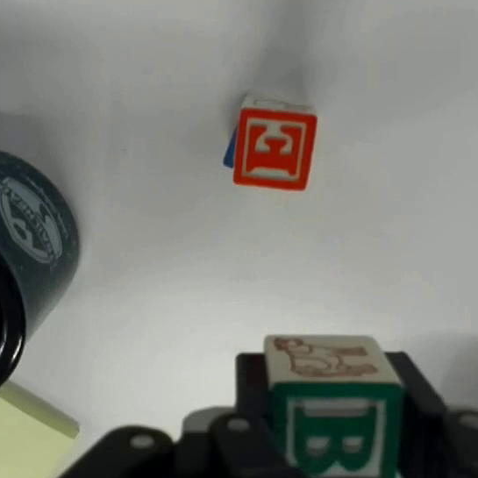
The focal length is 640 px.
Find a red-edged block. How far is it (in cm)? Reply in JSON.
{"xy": [276, 129], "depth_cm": 23.3}
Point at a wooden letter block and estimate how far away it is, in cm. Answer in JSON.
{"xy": [331, 374], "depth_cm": 15.1}
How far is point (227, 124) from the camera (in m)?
0.305
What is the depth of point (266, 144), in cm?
23.7
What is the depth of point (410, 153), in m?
0.300
